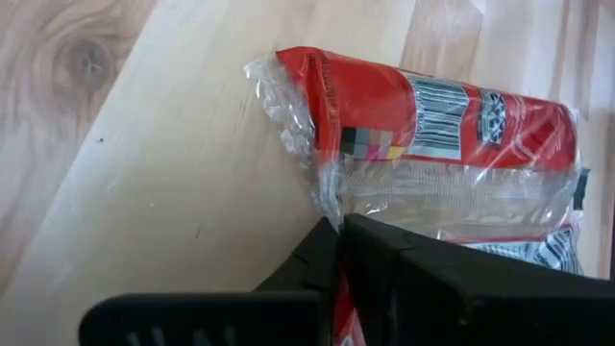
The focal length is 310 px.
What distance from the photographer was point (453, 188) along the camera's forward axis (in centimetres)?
12.3

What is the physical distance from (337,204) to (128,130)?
0.222 feet

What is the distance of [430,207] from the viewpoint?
12.1cm

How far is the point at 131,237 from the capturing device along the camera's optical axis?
0.282 feet

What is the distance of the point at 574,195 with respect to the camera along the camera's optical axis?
0.142 meters

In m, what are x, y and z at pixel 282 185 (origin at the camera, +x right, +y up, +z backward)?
(-0.009, -0.003, -0.107)

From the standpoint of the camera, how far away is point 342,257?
91 millimetres

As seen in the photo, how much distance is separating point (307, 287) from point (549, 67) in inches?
8.72

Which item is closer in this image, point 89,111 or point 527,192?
point 89,111

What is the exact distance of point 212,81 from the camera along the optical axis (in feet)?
0.322

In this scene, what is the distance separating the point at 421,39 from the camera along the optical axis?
142 millimetres

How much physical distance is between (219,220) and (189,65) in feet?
0.159

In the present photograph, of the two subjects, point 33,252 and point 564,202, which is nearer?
point 33,252

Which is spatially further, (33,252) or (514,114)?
(514,114)

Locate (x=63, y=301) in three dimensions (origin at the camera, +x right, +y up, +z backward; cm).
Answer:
(-6.3, -3.2, -7.9)

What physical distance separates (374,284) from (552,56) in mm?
215

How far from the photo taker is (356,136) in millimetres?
110

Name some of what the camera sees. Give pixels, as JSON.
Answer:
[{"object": "clear wrapper seal", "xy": [331, 208]}]
